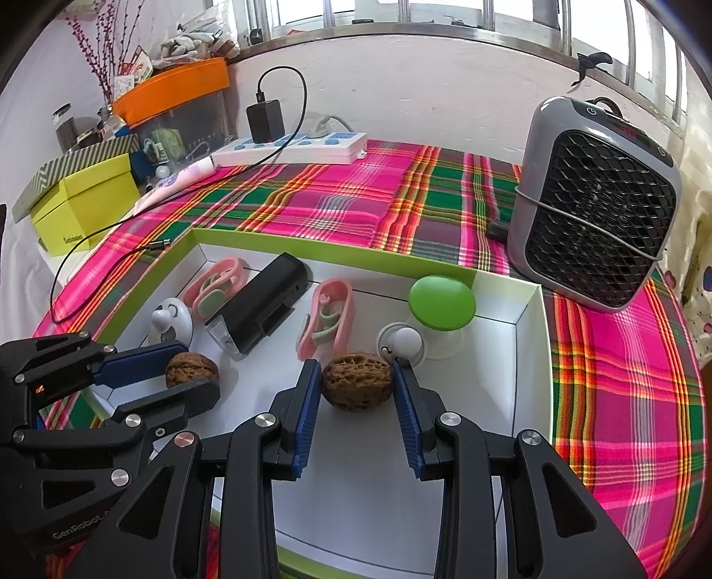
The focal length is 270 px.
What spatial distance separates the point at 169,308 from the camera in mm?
142

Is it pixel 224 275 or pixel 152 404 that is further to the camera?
pixel 224 275

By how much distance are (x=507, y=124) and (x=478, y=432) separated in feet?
1.554

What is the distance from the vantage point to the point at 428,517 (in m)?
0.085

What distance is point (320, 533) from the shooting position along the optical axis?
8.4 centimetres

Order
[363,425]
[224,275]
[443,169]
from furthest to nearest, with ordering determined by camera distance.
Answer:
[443,169], [224,275], [363,425]

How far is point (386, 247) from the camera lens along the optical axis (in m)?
0.200

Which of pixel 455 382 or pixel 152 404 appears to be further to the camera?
pixel 455 382

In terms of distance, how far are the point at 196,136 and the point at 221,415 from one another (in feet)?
1.788

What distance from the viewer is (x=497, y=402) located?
0.117 m

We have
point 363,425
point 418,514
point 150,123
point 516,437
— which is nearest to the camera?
point 516,437

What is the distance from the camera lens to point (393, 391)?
11.2 centimetres

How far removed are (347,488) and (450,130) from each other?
49.6 cm

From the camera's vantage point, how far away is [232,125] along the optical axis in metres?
0.495

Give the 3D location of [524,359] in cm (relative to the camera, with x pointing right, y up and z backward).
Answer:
(8.8, -3.1, -11.9)

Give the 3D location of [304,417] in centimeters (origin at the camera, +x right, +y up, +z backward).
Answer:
(-1.6, -3.8, -8.2)

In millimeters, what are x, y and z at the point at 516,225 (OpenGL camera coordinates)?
(107, 48, -153)

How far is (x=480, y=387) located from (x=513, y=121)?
0.440 meters

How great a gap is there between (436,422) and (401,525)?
0.186 ft

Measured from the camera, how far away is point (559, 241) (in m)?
0.129

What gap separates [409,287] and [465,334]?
0.138 ft

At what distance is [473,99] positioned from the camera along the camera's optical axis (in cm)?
32.9

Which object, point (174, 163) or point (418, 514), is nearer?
point (418, 514)
